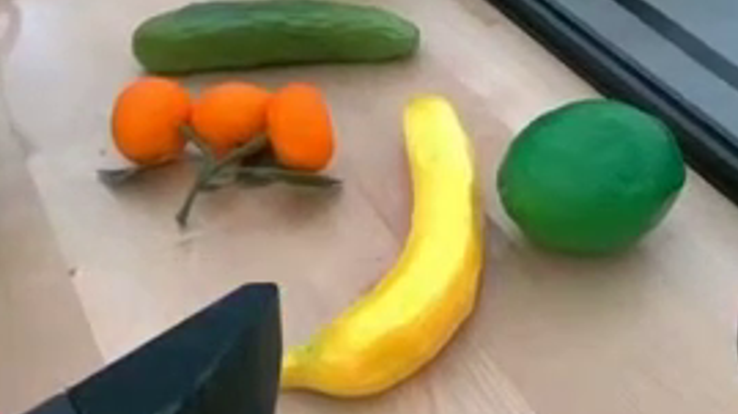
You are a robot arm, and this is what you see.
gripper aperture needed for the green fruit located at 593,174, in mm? 76
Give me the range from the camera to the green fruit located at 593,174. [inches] 14.9
